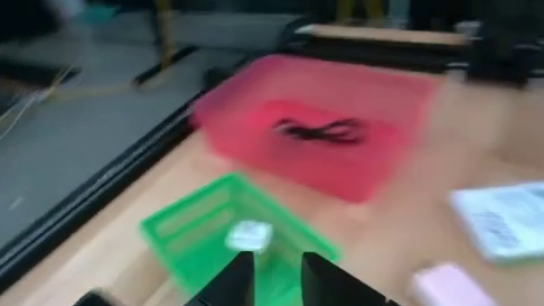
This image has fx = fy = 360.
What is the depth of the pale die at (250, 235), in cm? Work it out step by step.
Physical size ≈ 4.1 cm
Edges: (227, 233), (271, 238)
Size in pixels = √((271 − 227)² + (238 − 233)²) = 44 px
Depth = focal length × physical size ÷ size in pixels = 360 × 4.1 ÷ 44 = 33.5 cm
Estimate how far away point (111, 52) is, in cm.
338.1
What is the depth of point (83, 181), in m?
1.911
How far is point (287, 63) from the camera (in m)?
0.545
